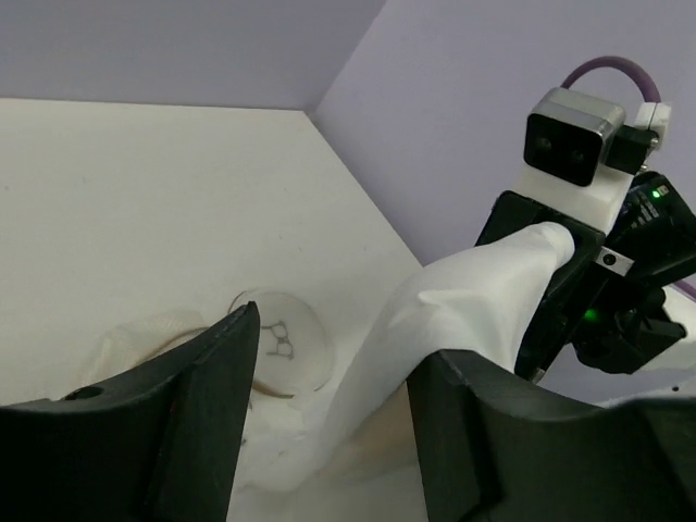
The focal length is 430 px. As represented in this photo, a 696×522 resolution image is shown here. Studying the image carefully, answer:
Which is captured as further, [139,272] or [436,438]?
[139,272]

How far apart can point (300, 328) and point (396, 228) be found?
424 mm

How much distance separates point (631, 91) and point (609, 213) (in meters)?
0.550

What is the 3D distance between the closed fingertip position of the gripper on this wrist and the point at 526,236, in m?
0.098

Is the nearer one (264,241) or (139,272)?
(139,272)

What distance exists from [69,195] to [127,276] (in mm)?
129

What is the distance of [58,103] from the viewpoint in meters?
0.583

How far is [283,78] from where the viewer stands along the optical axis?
0.832m

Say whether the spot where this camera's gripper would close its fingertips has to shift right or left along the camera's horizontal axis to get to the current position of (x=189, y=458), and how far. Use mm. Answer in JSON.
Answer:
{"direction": "left", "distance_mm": 26}

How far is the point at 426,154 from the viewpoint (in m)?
0.861

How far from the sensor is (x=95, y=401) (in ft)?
0.222

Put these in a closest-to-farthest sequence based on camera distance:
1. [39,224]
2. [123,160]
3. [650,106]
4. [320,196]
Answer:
1. [650,106]
2. [39,224]
3. [123,160]
4. [320,196]

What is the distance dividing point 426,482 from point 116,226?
53.2cm

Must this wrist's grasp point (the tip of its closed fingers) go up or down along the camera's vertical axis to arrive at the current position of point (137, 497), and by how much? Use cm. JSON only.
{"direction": "down", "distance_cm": 2.0}

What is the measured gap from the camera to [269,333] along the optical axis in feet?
1.856

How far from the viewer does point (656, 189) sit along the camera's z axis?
10.86 inches

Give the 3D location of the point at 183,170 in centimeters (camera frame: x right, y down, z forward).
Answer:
(-25.0, -14.3, 64.8)

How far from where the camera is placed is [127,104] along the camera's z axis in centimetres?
66.1

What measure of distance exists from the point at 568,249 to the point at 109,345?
38.9 centimetres

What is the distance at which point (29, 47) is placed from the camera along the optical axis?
0.509 m

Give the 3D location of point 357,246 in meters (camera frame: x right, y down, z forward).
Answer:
(0.020, -0.032, 0.787)

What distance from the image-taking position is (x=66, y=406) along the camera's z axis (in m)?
0.063

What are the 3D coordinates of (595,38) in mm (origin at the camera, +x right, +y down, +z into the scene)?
(382, -346, 646)

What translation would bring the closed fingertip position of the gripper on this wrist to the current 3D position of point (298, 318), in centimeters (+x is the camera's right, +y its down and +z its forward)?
(-6.3, 6.0, 46.2)

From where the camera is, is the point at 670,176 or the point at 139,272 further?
the point at 670,176

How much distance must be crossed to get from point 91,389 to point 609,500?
8.1 centimetres

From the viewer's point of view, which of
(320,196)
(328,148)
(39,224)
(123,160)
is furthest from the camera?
(328,148)
